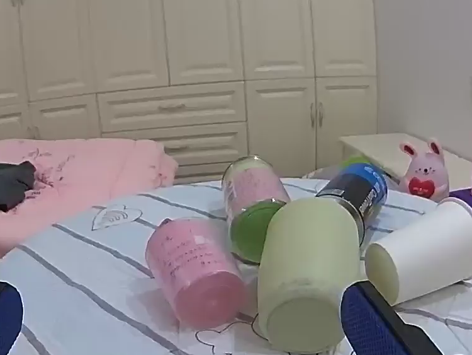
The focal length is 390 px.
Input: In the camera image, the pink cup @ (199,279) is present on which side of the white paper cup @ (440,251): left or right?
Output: left
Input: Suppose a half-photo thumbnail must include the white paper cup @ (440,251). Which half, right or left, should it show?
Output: right
